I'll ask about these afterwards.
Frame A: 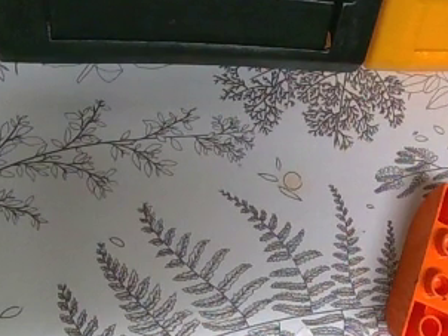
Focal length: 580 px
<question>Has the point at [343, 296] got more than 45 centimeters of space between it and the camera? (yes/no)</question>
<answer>No.</answer>
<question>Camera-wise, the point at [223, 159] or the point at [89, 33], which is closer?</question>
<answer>point at [89, 33]</answer>
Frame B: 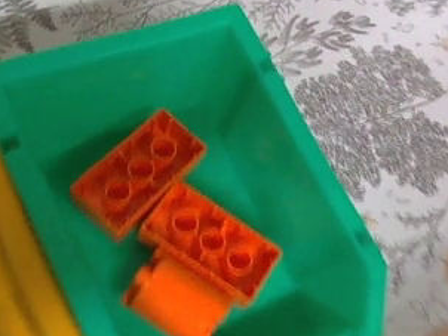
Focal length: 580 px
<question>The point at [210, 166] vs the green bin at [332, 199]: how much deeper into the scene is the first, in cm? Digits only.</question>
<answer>8</answer>
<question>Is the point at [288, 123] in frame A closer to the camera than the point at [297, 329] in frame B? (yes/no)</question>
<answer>Yes.</answer>
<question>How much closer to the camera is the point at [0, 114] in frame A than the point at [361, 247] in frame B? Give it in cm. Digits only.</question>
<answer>4</answer>
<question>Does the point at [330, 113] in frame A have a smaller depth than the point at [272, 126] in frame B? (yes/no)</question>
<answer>Yes.</answer>
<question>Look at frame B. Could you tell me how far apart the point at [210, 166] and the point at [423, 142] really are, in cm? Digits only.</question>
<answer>14</answer>
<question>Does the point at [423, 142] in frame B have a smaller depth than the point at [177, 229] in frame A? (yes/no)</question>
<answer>No.</answer>
